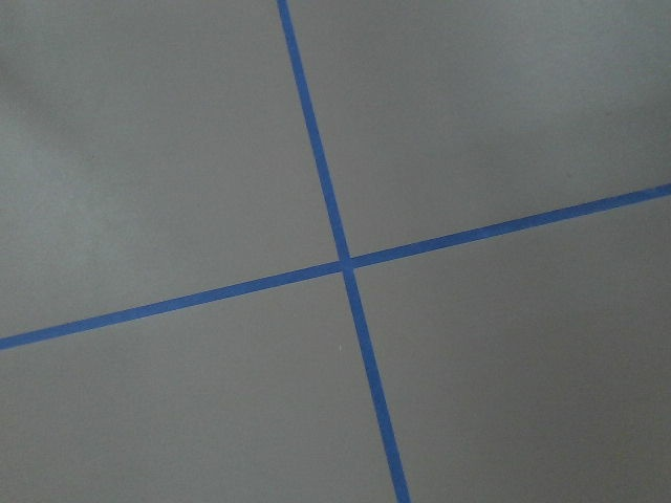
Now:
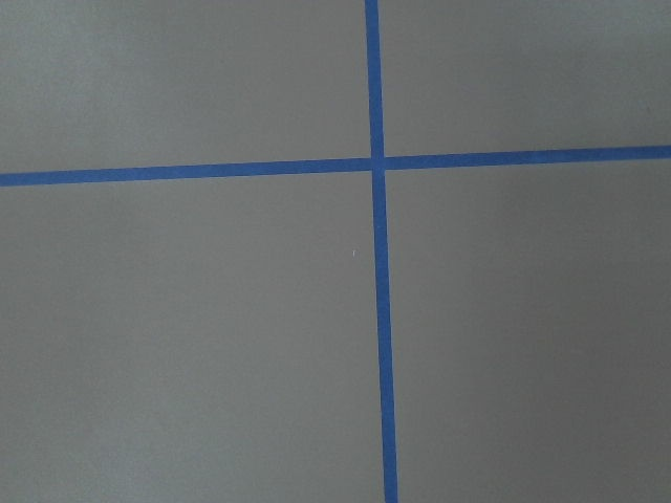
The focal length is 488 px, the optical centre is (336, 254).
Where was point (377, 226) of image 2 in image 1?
[357, 319]
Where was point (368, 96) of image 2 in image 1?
[327, 210]
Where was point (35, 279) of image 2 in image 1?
[52, 427]
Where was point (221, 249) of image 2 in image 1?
[219, 367]
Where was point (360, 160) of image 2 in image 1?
[330, 265]
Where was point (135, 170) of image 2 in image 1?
[135, 310]
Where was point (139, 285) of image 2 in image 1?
[148, 415]
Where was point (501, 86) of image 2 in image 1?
[438, 180]
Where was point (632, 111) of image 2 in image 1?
[555, 179]
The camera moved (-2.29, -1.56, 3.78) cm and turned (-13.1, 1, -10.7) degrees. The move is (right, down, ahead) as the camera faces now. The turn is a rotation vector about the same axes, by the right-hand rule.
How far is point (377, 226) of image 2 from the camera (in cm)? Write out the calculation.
Same point in image 1: (357, 319)
Lens distortion: small
Corrected for the turn = (357, 319) rotated by (13.1, -1, 10.7) degrees = (346, 210)
Parallax in x = 346 - 377 = -31 px
Pixels from centre = 346 - 336 = 10 px
Depth = (focal length * move right - pixels from centre * move ahead) / parallax = (488 * (-2.29) - 10 * 3.78) / (-31) = (-1117.52 - 37.8) / (-31) = -1155.32 / (-31) = 37.3 cm
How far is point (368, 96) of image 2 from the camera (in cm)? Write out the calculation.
Same point in image 1: (327, 210)
Lens distortion: small
Corrected for the turn = (327, 210) rotated by (13.1, -1, 10.7) degrees = (337, 92)
Parallax in x = 337 - 368 = -31 px
Pixels from centre = 337 - 336 = 1 px
Depth = (focal length * move right - pixels from centre * move ahead) / parallax = (488 * (-2.29) - 1 * 3.78) / (-31) = (-1117.52 - 3.78) / (-31) = -1121.3 / (-31) = 36.2 cm
